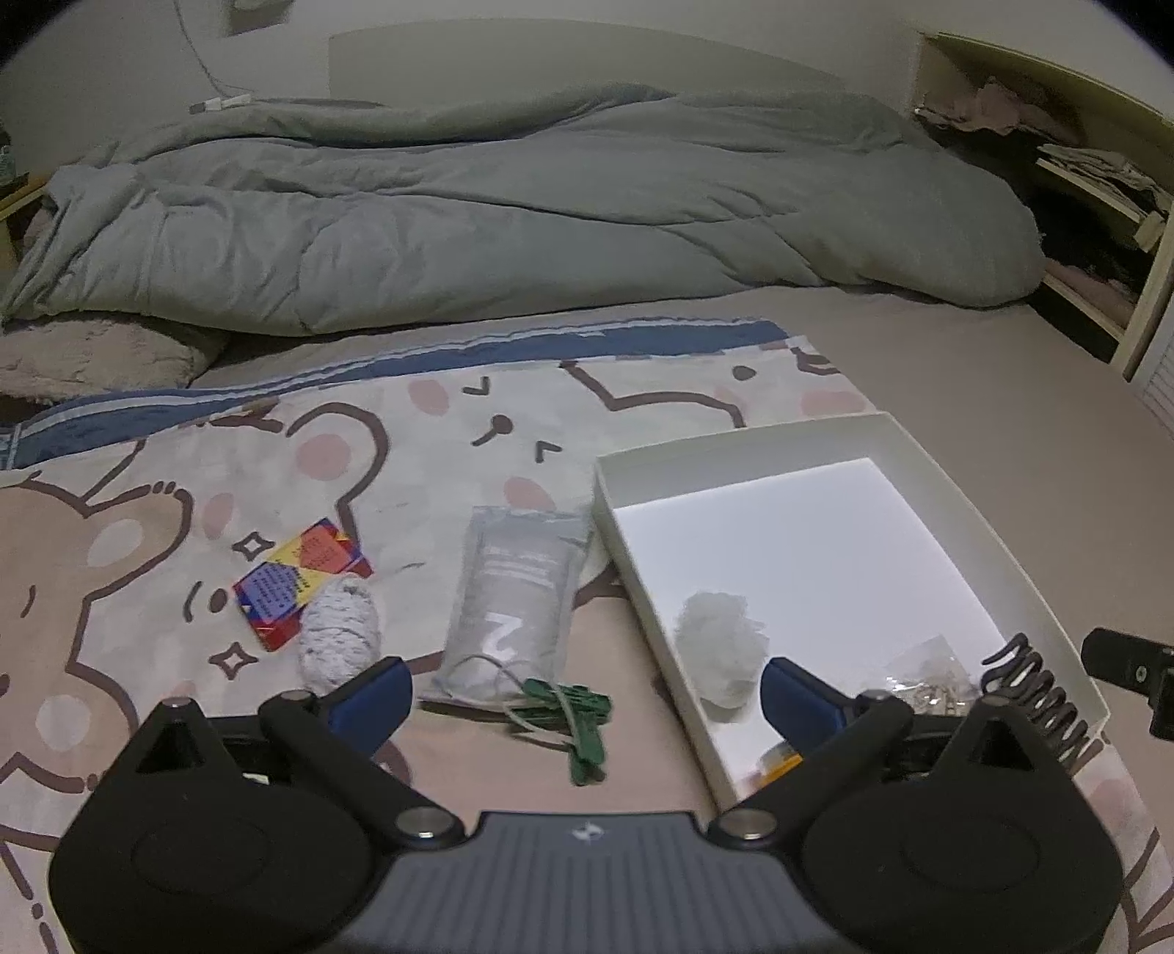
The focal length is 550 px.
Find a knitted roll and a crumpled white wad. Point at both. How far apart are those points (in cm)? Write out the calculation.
Knitted roll: at (338, 635), depth ~ 28.0 cm
Crumpled white wad: at (723, 646), depth ~ 28.9 cm
Gap in the image plane ~ 21.3 cm
Depth gap = 28.9 - 28.0 = 0.9 cm
Total distance = sqrt(gap in the image plane**2 + depth gap**2) = sqrt(21.3**2 + 0.9**2) = 21.3 cm
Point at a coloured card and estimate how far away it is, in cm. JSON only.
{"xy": [301, 588], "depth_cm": 32.6}
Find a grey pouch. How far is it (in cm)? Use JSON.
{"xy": [514, 599], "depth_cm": 31.9}
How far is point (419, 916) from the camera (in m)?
0.044
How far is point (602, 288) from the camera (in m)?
0.628
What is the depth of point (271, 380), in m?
0.525
